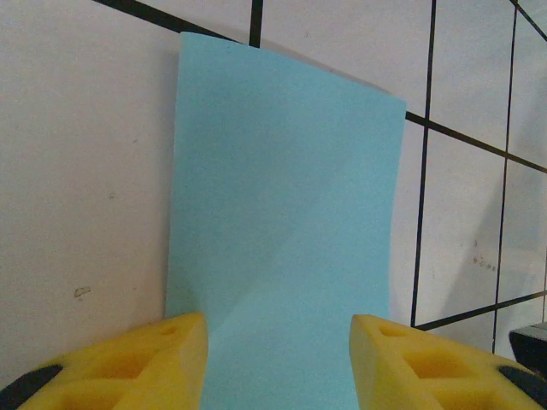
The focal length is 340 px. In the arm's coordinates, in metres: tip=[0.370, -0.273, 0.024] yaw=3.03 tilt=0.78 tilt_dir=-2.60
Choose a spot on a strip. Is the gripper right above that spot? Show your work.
Strip: at (278, 359)
Spot straight below the gripper: (248, 316)
Error right in the image ~ 0.011 m
Error up in the image ~ -0.017 m
Image right, in the arm's axes = (cos(yaw), sin(yaw)) = (cos(3.03), sin(3.03)) = (-0.994, 0.111)
Image up, in the arm's axes = (-sin(yaw), cos(yaw)) = (-0.111, -0.994)
Move = error right * image right + error up * image up = 0.011 * (-0.994, 0.111) + (-0.017) * (-0.111, -0.994) = (-0.009, 0.018) m
New position = tip + move = (0.370, -0.273) + (-0.009, 0.018) = (0.361, -0.255) m
Distance to move = sqrt((-0.009)**2 + 0.018**2) = 0.02012 m
Lined up (within 0.02 m)? 0.02012 >= 0.02, so no
